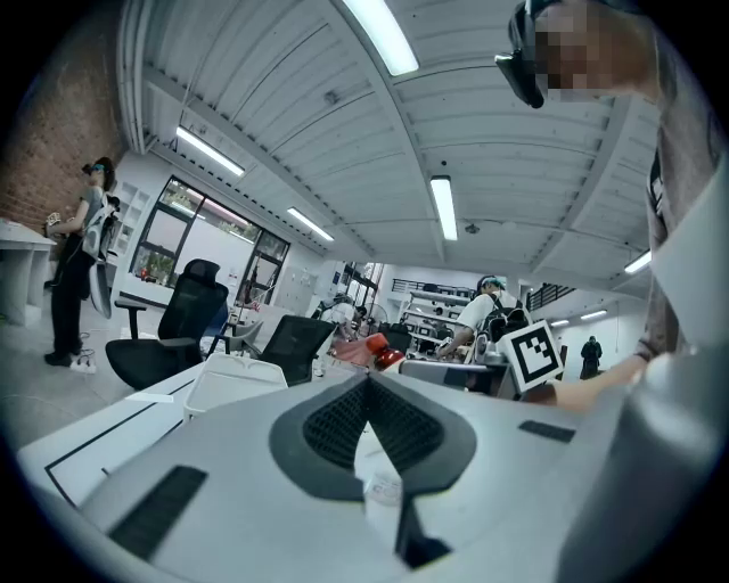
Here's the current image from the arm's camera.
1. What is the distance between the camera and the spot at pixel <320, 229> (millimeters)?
3187 millimeters
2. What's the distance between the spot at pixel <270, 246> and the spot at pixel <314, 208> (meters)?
1.950 meters
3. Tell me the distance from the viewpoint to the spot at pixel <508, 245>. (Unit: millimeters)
2427 millimeters
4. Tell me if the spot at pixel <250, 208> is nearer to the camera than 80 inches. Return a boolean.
False
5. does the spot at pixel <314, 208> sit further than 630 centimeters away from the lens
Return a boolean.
False
